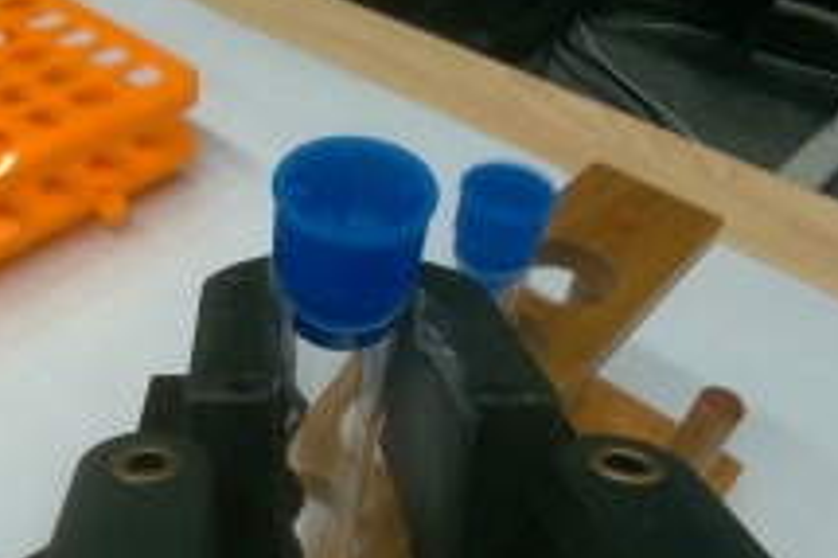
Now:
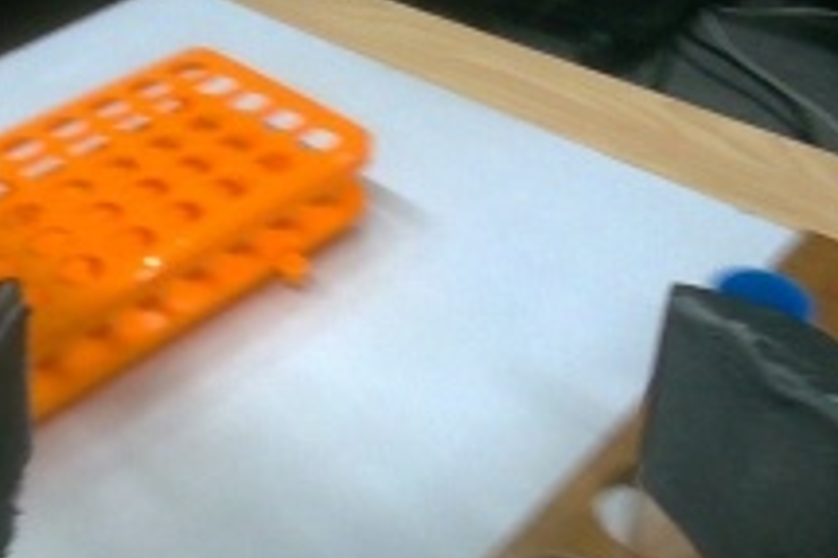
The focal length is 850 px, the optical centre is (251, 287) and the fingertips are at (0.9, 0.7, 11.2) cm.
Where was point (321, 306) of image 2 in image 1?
[140, 251]
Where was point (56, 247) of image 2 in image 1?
out of view
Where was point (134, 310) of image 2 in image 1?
out of view
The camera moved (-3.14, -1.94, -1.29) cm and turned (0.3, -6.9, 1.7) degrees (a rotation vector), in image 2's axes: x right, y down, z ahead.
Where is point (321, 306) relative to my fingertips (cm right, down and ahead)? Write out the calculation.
In image 1: (140, 251)
Lens distortion: small
With the camera's turn undone = (140, 251) rotated by (-0.3, 6.9, -1.7) degrees = (242, 258)
Disparity in x = 242 - 321 = -79 px
Pixels from centre = 242 - 251 = -9 px
Depth = (focal length * move right - pixels from centre * move ahead) / disparity = (850 * (-3.14) - (-9) * (-1.29)) / (-79) = (-2669 - 11.61) / (-79) = -2680.61 / (-79) = 33.9 cm
Right of the camera = (x - centre x) * depth / focal length = (321 - 251) * 33.9 / 850 = 2.8 cm
Down from the camera = (y - centre y) * depth / focal length = (306 - 287) * 33.9 / 850 = 0.8 cm
From the fingertips = (right, down, depth) - fingertips = (2.8, 0.8, 33.9) - (0.9, 0.7, 11.2) = (1.9, 0.1, 22.7) cm
Between the fingers? no
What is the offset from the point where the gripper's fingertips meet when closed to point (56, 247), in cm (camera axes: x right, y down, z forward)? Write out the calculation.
In image 1: out of view, so can't triangulate
Depth ≈ 31.4 cm
Right of the camera = (x - centre x) * depth / focal length = (56 - 251) * 31.4 / 850 = -7.2 cm
Down from the camera = (y - centre y) * depth / focal length = (247 - 287) * 31.4 / 850 = -1.5 cm
From the fingertips = (right, down, depth) - fingertips = (-7.2, -1.5, 31.4) - (0.9, 0.7, 11.2) = (-8.1, -2.2, 20.2) cm
Between the fingers? no
